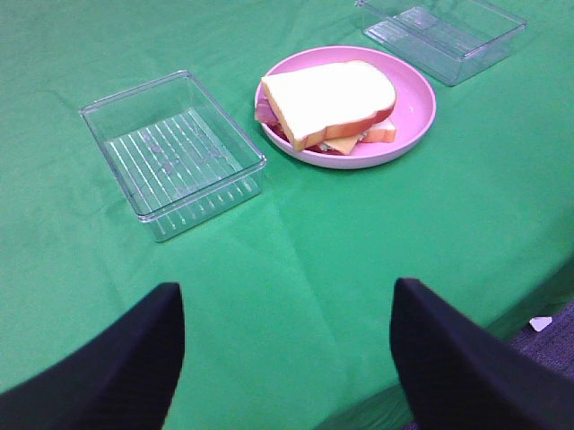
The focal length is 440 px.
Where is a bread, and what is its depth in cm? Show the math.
Position in the image: (334, 100)
Endpoints: (276, 115), (391, 84)
Span in the image = sqrt((391 - 276)**2 + (115 - 84)**2) = 119 px
Real span ~ 13.8 cm
Distance from the camera = focal length * real span / span in the image = 440 * 13.8 / 119 = 51.0 cm
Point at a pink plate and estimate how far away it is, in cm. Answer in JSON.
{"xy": [415, 107], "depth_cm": 53.7}
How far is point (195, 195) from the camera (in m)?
0.411
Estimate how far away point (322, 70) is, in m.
0.526
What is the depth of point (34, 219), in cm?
45.6
